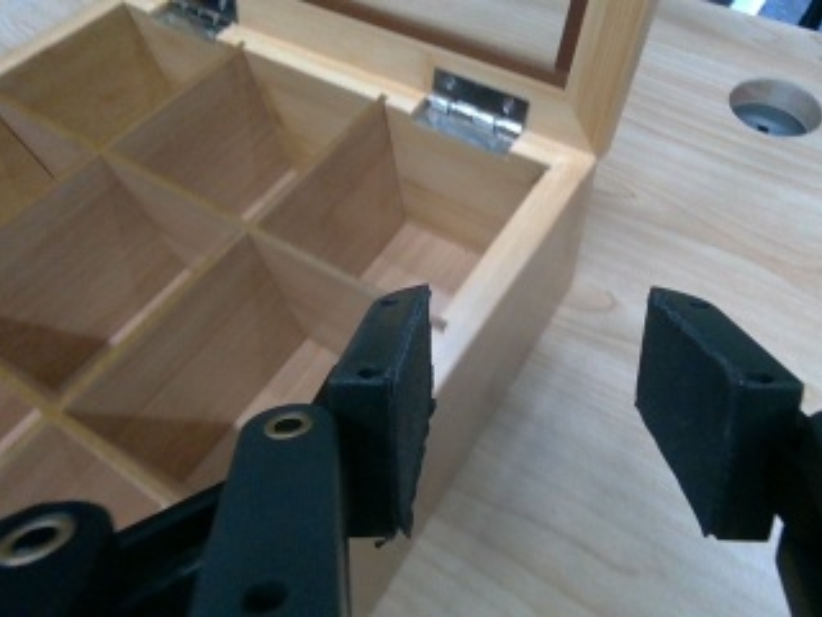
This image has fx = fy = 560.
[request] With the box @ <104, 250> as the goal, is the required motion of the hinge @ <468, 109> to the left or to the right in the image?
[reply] left
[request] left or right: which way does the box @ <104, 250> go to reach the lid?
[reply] right
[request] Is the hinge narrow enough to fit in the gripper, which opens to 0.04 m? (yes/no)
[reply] yes
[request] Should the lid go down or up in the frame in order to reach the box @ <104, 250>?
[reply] down
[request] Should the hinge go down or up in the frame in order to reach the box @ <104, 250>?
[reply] down
